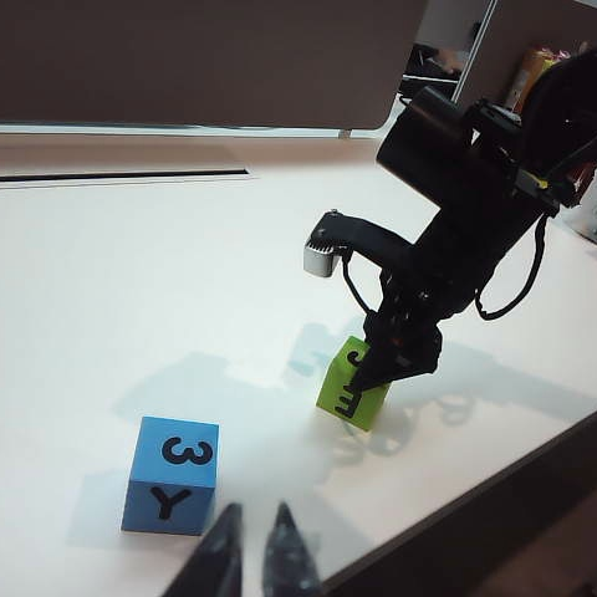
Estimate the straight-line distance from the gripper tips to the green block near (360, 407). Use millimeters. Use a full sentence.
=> The green block near (360, 407) sits 398 millimeters from the gripper's fingertips.
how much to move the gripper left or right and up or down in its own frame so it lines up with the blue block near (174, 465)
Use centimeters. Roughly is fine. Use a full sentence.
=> The sideways and vertical offset from the gripper's axis to the blue block near (174, 465) is 8 centimeters to the left and 18 centimeters down.
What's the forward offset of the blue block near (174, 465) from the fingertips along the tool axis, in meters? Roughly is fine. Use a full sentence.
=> The blue block near (174, 465) lies ahead of the gripper tips, along the gripper axis, by 0.19 meters.
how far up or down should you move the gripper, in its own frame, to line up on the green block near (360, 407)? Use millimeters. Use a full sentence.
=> In gripper coordinates, the vertical correction needed to align with the green block near (360, 407) is 237 millimeters down.
